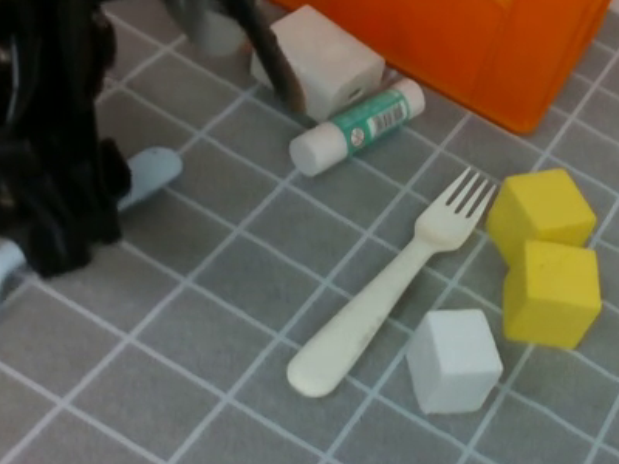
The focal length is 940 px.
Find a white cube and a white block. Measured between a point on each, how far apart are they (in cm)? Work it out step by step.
White cube: at (455, 364), depth ≈ 37.7 cm
White block: at (338, 70), depth ≈ 47.3 cm
Difference in the image plane ≈ 15.9 cm
Depth difference = 47.3 - 37.7 = 9.6 cm
Straight-line distance = √(difference in the image plane² + depth difference²) = √(15.9² + 9.6²) = 18.6 cm
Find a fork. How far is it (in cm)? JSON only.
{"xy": [448, 221], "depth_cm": 46.1}
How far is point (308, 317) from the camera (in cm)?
41.5
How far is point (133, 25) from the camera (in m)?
0.485
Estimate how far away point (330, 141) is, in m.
0.458
